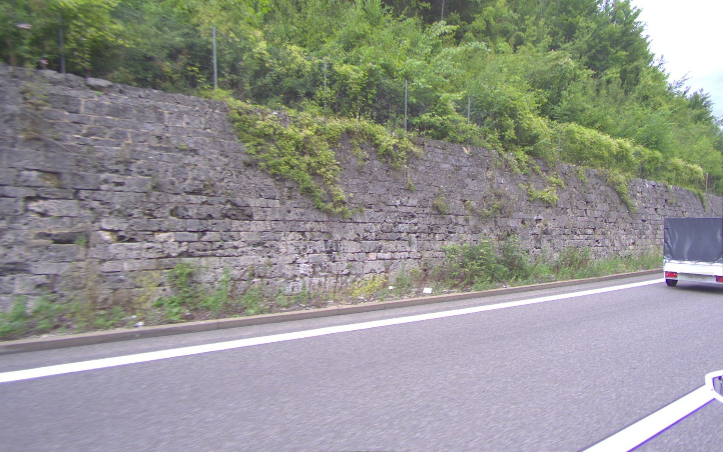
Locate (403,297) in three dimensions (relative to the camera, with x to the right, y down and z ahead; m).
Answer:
(0.80, 1.34, 7.50)

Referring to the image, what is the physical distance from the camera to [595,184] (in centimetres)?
1479

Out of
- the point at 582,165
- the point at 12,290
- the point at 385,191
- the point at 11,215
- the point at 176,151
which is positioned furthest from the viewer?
the point at 582,165

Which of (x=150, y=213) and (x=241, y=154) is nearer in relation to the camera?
(x=150, y=213)

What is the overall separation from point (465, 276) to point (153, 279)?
6680 mm

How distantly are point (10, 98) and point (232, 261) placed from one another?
4027mm

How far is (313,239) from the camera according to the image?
768 cm

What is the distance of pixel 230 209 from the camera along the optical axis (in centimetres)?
693

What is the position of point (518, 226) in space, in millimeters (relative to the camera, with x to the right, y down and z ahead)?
(4773, -55, 11460)

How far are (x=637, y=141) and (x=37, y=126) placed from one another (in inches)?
972

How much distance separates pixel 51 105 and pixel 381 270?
653 cm

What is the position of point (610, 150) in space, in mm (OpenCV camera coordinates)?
(10643, -3275, 16050)

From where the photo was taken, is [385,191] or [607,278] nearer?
[385,191]

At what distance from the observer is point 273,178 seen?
7.58 metres

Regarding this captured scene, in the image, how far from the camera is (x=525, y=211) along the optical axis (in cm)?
1184

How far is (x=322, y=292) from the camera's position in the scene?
23.9ft

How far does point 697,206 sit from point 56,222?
1180 inches

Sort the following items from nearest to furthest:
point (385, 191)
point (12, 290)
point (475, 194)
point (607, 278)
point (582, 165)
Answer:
1. point (12, 290)
2. point (385, 191)
3. point (475, 194)
4. point (607, 278)
5. point (582, 165)

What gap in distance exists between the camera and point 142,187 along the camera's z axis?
625 centimetres

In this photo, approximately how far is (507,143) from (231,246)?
9.79 m

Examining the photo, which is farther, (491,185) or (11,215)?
(491,185)

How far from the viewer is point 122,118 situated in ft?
20.8

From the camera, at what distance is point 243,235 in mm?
6958
